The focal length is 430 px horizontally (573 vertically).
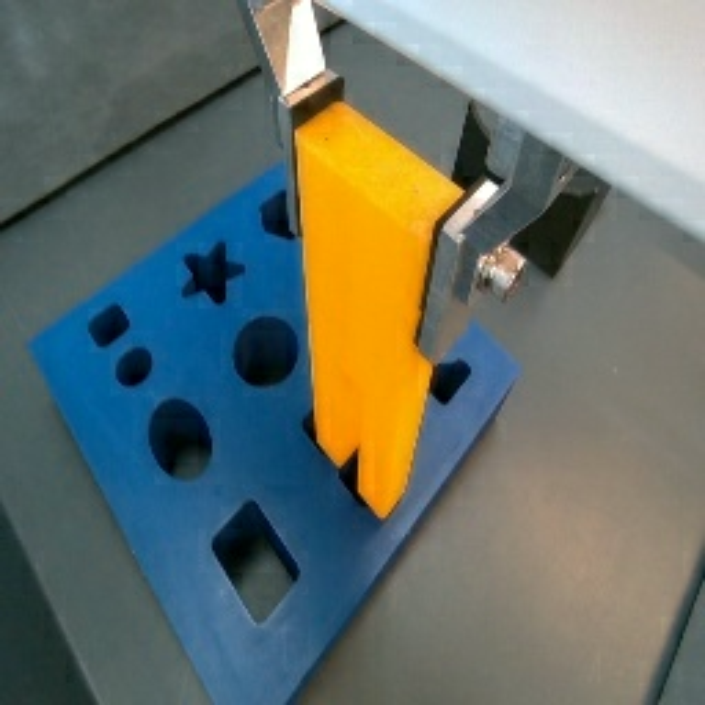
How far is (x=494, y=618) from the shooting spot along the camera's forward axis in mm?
261

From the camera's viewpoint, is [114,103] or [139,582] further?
[114,103]

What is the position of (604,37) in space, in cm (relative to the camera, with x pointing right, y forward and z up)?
(3.7, 6.0, 3.4)

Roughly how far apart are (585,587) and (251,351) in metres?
0.248

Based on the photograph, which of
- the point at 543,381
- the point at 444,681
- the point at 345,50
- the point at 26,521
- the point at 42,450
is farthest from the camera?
the point at 345,50

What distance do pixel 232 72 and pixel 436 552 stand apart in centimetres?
42.7

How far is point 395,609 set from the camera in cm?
26.1

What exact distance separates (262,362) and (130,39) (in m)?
0.295

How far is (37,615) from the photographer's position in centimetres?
24.0

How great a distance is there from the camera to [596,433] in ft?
1.048

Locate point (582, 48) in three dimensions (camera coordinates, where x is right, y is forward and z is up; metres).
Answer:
(0.034, 0.061, 0.033)

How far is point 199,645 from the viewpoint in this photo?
7.98 inches

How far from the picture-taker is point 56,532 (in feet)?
0.882

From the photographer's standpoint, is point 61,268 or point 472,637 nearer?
point 472,637

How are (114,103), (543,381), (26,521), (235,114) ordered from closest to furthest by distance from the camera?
1. (26,521)
2. (543,381)
3. (114,103)
4. (235,114)

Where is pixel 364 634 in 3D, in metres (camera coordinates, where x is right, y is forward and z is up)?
(0.012, 0.254, -0.124)

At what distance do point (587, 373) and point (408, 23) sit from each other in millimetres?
329

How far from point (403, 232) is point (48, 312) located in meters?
0.340

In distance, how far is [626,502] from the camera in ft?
0.976

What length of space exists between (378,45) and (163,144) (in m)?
0.283

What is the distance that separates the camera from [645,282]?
38.8 centimetres

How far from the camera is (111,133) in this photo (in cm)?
41.3

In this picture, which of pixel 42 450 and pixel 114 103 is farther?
pixel 114 103
